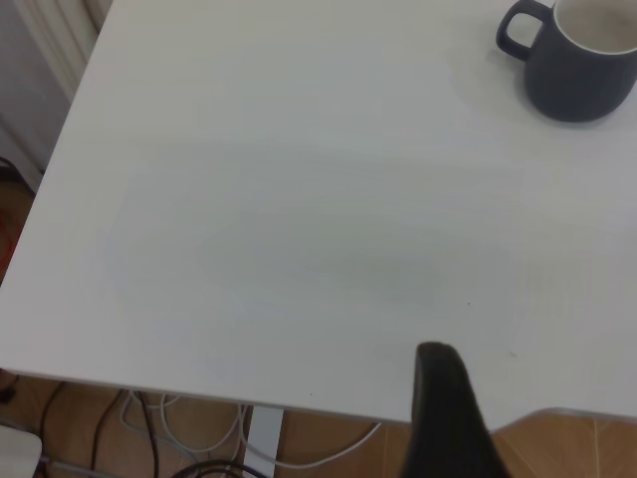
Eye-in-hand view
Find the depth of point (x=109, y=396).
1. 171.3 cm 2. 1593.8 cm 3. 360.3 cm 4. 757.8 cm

1.

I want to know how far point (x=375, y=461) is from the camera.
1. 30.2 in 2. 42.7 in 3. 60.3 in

3.

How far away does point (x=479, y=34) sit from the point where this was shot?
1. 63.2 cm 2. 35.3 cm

1.

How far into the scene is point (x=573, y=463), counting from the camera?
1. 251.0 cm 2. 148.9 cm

2.

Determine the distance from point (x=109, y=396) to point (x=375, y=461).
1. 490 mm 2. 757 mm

2.

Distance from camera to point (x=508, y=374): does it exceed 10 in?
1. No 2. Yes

2.

